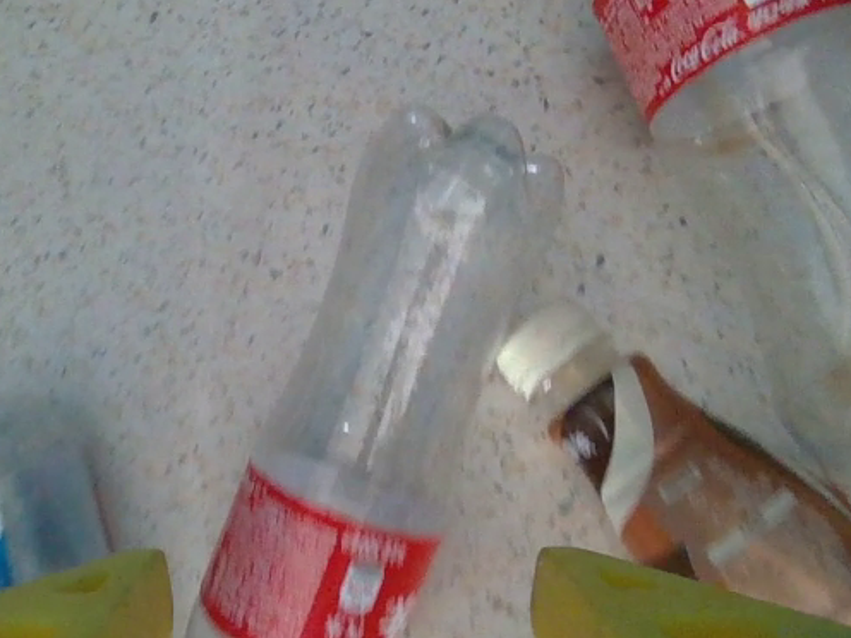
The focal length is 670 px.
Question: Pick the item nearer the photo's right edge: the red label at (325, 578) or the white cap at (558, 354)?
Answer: the white cap

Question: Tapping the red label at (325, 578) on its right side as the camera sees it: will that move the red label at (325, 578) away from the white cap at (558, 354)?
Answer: yes

